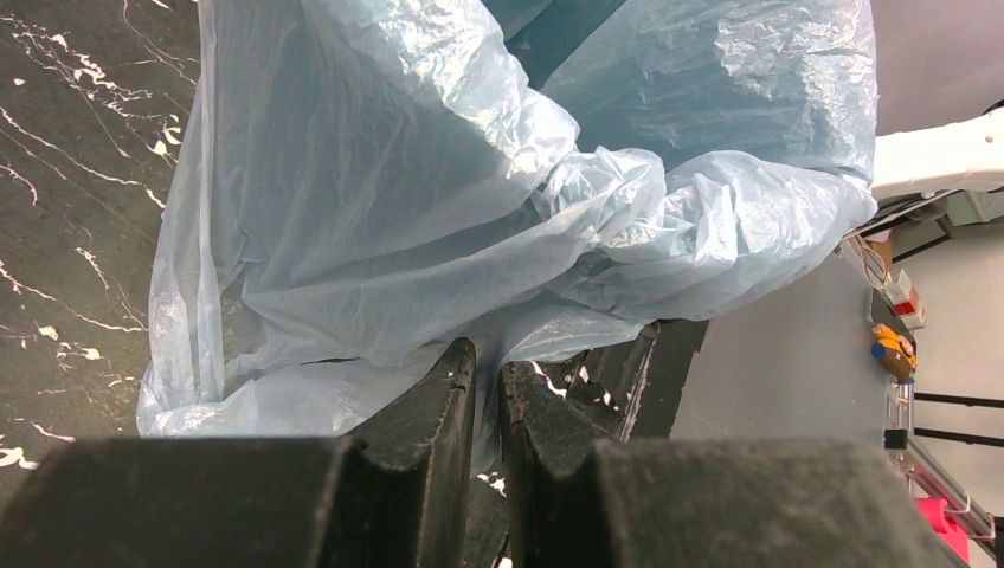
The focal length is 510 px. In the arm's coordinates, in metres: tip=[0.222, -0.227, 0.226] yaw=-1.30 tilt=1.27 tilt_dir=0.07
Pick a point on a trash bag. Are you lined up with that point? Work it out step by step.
Trash bag: at (396, 215)
Where the gripper would land if it went straight down: (484, 349)
Gap right in the picture ≈ -0.035 m
Gap up in the picture ≈ 0.028 m
Picture right, in the arm's axes = (cos(yaw), sin(yaw)) = (cos(-1.30), sin(-1.30)) = (0.267, -0.964)
Picture up, in the arm's axes = (-sin(yaw), cos(yaw)) = (0.964, 0.267)
Move = gap right · picture right + gap up · picture up = -0.035 · (0.267, -0.964) + 0.028 · (0.964, 0.267) = (0.018, 0.041) m
Goal = tip + move = (0.222, -0.227) + (0.018, 0.041) = (0.240, -0.186) m
Distance to move = √(0.018² + 0.041²) = 0.045 m
Lined up (within 0.02 m)? 0.045 ≥ 0.02, so no
